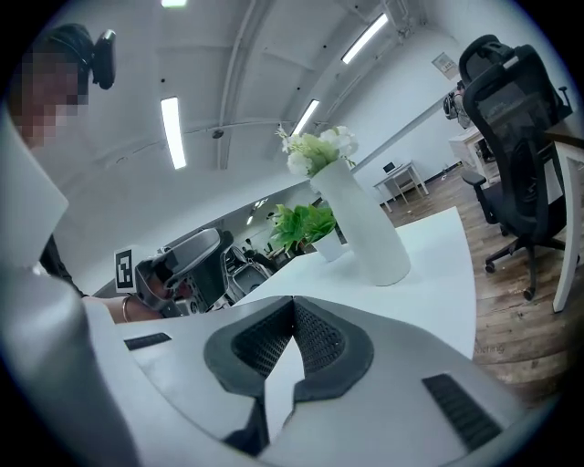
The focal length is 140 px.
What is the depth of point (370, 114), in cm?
267.7
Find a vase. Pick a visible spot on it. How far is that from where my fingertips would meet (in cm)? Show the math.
Where the fingertips would meet: at (284, 292), depth ≈ 10.7 cm
Vase: at (370, 233), depth ≈ 21.4 cm
Ahead = object depth - fingertip depth = 21.4 - 10.7 = 10.7 cm
Right of the fingertips ≈ 13.6 cm
Down from the fingertips ≈ -4.5 cm
Total distance = sqrt(ahead^2 + right^2 + down^2) = sqrt(10.7^2 + 13.6^2 + (-4.5)^2) = 17.9 cm
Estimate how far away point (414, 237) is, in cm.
27.0
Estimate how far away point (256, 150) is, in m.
3.688
